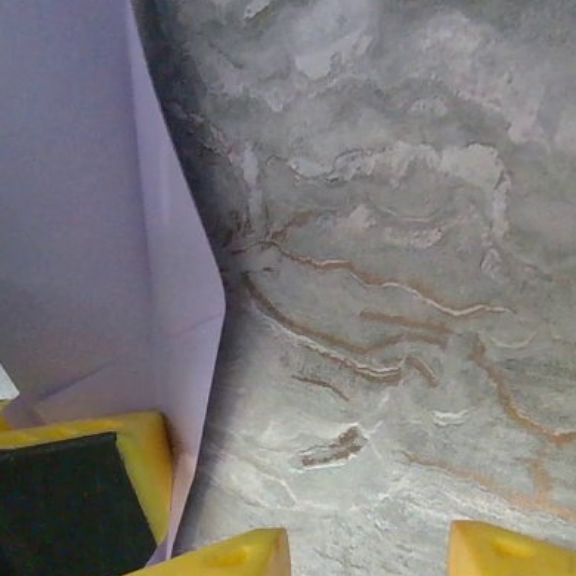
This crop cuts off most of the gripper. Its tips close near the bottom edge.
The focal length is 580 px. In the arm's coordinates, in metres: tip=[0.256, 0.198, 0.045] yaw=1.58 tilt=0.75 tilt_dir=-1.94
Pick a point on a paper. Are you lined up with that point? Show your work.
Paper: pixel (37, 201)
Where the gripper would land if lowered vertically: (470, 485)
Offset right in the picture ≈ -0.122 m
Offset up in the picture ≈ 0.061 m
Picture right, in the arm's axes = (cos(yaw), sin(yaw)) = (cos(1.58), sin(1.58)) = (-0.009, 1.000)
Picture up, in the arm's axes = (-sin(yaw), cos(yaw)) = (-1.000, -0.009)
Move = offset right × picture right + offset up × picture up = -0.122 × (-0.009, 1.000) + 0.061 × (-1.000, -0.009) = (-0.060, -0.123) m
Goal = tip + move = (0.256, 0.198) + (-0.060, -0.123) = (0.196, 0.075) m
Distance to move = √((-0.060)² + (-0.123)²) = 0.137 m
Lined up (within 0.02 m)? 0.137 ≥ 0.02, so no
